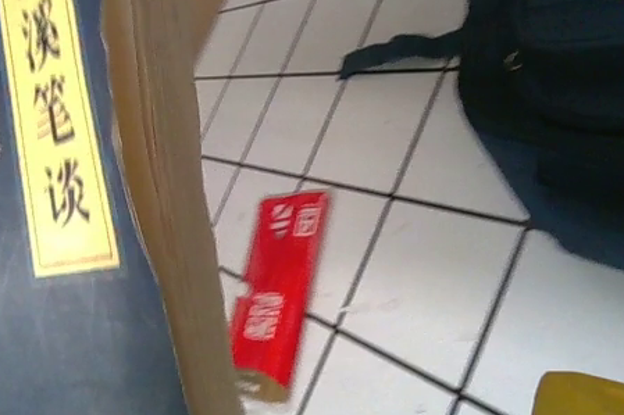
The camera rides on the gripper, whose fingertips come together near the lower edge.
Q1. Where's the yellow title label at (61, 171) relative to the claw, left or right?
A1. left

Q2. Specify the displacement of the fingertips to the bag at (571, 42), resolved along the gripper's left-right, up-down and forward-back axes.
A2. right by 15.3 centimetres; up by 2.6 centimetres; forward by 19.9 centimetres

Q3. Robot, how far up or down in your own frame do you need to shift to line up with the yellow title label at (61, 171)?
A3. up by 2.5 centimetres

